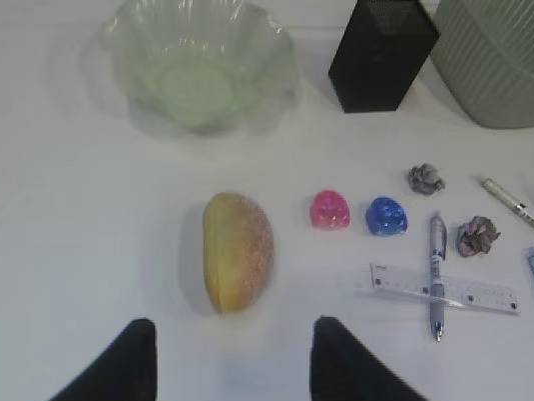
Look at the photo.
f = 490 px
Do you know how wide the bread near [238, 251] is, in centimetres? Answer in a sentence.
A gripper closing on the bread near [238, 251] needs an opening of about 5.9 centimetres.
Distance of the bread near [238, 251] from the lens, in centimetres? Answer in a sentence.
The bread near [238, 251] appears at a camera distance of 40.0 centimetres.
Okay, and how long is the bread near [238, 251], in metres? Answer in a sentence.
The longest visible dimension of the bread near [238, 251] is 0.107 metres.
